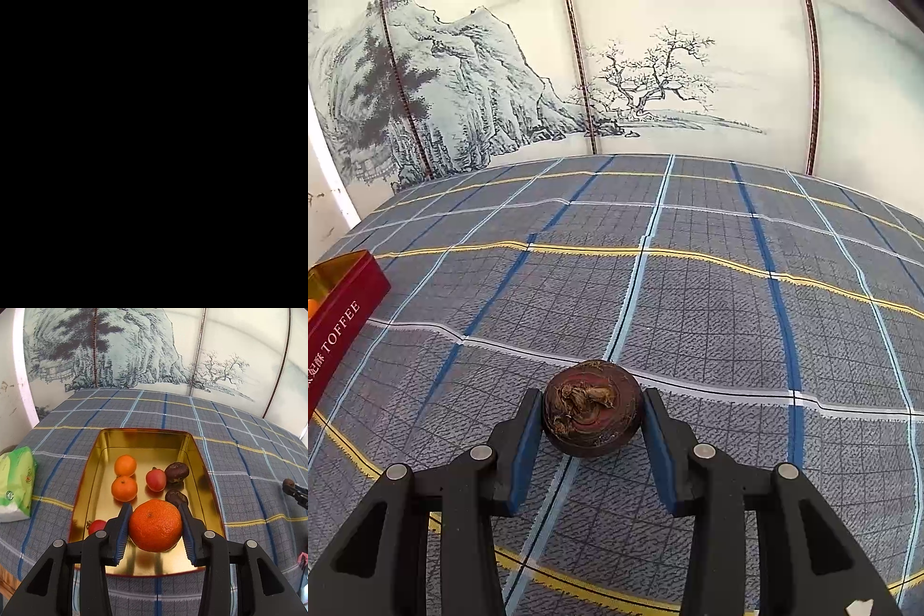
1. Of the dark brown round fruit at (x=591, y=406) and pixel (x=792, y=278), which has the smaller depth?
dark brown round fruit at (x=591, y=406)
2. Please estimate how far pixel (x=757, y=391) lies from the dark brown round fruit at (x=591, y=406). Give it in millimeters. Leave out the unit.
91
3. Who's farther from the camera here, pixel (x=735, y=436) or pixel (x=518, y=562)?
pixel (x=735, y=436)
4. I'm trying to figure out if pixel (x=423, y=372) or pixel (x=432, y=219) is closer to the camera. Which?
pixel (x=423, y=372)
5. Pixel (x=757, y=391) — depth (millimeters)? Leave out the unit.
138
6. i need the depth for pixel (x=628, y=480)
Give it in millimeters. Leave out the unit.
113
